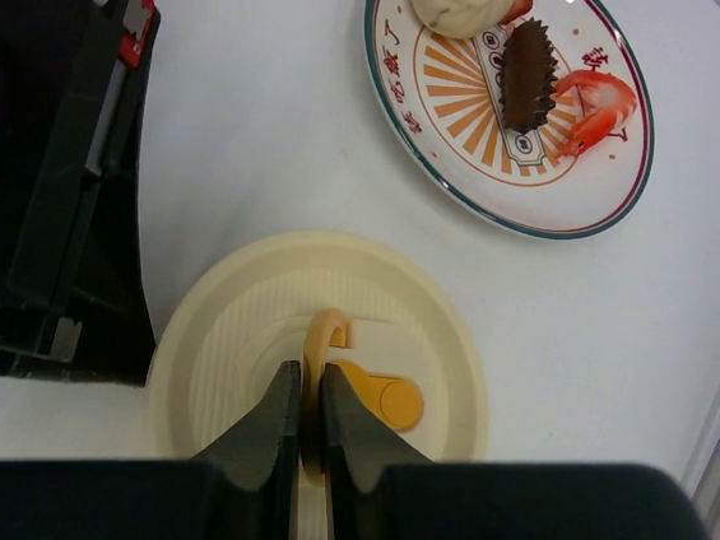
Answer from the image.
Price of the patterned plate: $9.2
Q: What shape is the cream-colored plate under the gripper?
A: It is round.
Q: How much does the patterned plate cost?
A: $9.2
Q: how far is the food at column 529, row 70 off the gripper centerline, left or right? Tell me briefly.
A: Roughly 0.123 metres to the right for the food at column 529, row 70.
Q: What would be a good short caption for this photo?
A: Gripper holding a curved item above a plate
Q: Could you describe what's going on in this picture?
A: A dark gripper is holding a curved, orange-tan object over a cream-colored plate on a white surface. Another plate, decorated with a sunburst design and red characters, holds several food-like items, including a shrimp-like piece and a dark spiky one. A black object stands along the left side.
